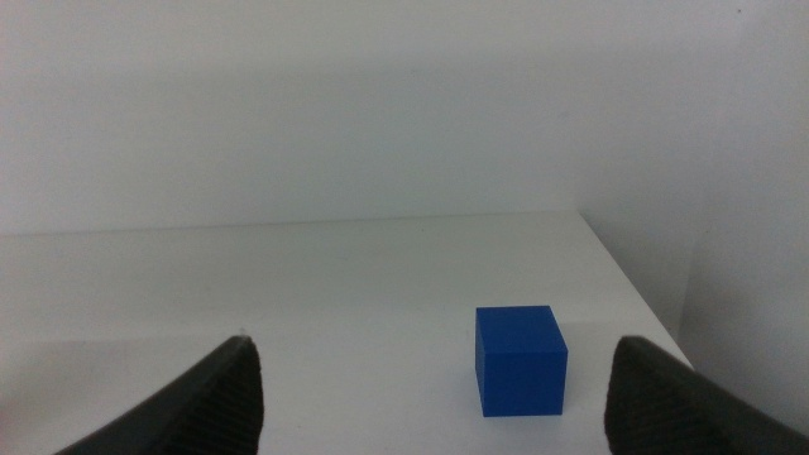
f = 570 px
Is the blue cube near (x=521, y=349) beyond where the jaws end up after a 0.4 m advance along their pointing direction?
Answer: No.
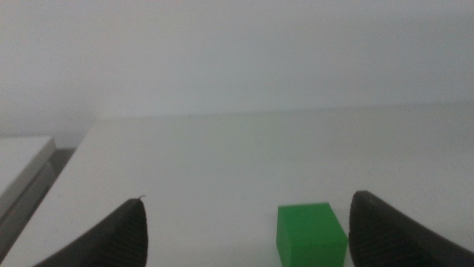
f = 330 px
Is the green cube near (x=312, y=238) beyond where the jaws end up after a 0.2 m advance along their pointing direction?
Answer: No.
